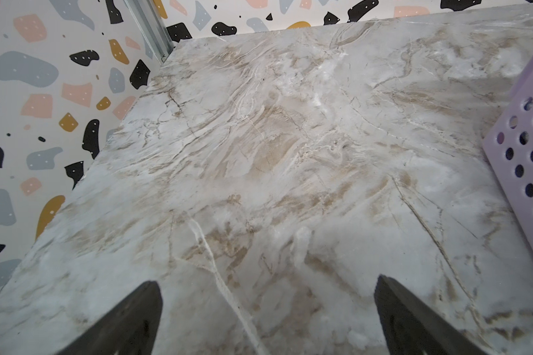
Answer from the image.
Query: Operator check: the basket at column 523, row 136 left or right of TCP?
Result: right
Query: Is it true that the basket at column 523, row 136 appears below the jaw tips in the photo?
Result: no
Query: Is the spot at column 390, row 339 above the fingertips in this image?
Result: no
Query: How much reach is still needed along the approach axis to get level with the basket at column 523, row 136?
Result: ~8 cm
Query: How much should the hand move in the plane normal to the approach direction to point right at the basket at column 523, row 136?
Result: right: 17 cm / up: 3 cm
